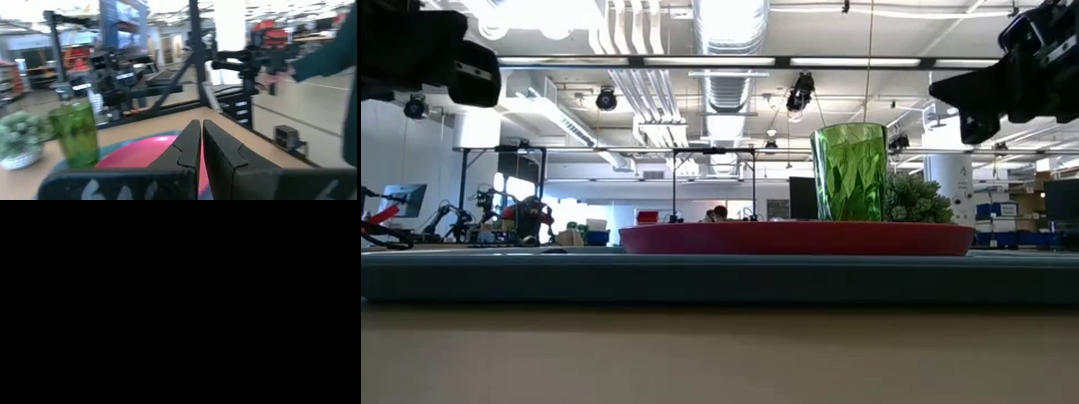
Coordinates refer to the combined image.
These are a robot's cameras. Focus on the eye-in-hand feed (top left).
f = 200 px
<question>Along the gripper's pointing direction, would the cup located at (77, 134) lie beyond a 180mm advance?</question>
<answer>Yes</answer>
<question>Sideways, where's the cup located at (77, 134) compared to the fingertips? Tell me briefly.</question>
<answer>Something like 237mm left.</answer>
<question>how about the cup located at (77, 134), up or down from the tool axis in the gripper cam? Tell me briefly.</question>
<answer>Down, as the camera sees it.</answer>
